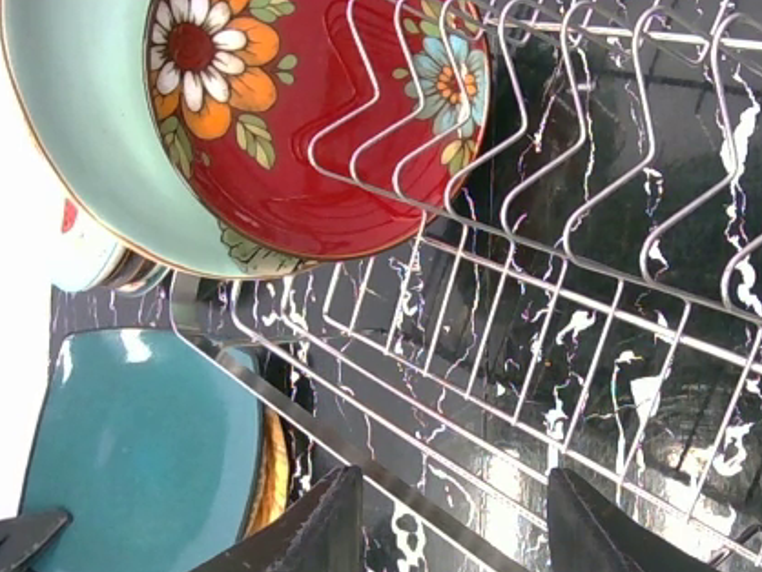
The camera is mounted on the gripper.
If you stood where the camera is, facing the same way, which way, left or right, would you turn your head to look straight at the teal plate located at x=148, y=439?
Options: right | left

left

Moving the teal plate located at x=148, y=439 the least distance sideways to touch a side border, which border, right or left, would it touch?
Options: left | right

left

